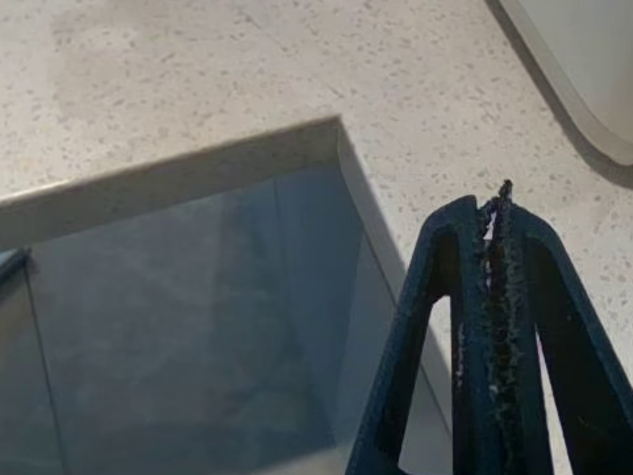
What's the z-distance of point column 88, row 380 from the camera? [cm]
120.6
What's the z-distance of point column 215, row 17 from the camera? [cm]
43.3
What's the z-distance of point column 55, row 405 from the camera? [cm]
118.8
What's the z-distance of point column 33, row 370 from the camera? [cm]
121.3
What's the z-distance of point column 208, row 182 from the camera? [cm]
41.3
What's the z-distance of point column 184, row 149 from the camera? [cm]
39.3
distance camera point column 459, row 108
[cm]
40.4
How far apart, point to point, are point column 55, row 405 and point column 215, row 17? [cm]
88.4
